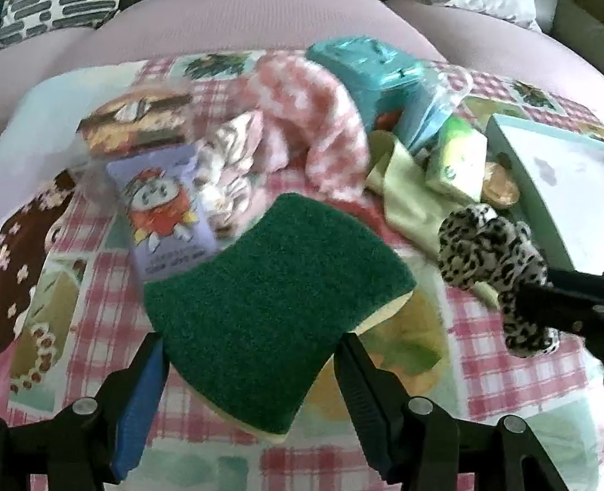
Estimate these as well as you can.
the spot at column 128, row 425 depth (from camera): 6.7 centimeters
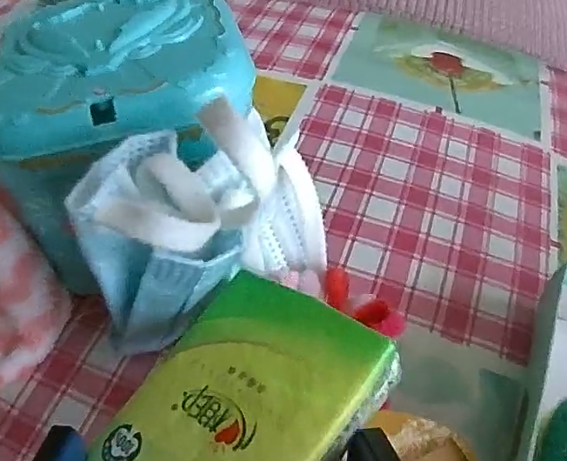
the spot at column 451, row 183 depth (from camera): 22.8 centimeters
